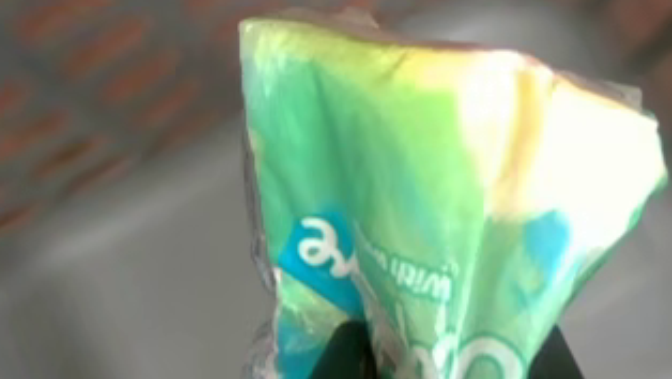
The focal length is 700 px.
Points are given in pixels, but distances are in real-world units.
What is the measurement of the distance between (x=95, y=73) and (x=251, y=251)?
0.098 metres

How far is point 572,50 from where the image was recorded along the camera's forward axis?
27.4cm

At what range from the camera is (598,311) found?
0.266 meters

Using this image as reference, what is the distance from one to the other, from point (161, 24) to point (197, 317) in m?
0.123

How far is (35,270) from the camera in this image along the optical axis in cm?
28.4

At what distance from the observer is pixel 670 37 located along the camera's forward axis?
22.6cm

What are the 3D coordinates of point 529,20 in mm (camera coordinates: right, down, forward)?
(80, -70, 276)

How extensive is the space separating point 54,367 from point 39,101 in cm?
11.9

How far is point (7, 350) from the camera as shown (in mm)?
283

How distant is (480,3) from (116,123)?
0.145 meters

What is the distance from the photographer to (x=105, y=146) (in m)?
0.249

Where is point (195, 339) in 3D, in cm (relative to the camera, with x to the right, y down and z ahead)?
(-5.2, 5.6, 27.8)

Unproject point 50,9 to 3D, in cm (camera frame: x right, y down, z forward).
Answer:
(-6.9, -4.4, 17.4)

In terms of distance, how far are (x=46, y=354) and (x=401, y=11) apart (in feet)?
0.612

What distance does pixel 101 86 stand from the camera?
0.216 meters

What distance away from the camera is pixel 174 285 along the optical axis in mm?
281

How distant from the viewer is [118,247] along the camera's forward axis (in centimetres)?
28.4

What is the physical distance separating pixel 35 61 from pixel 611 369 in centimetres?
22.2
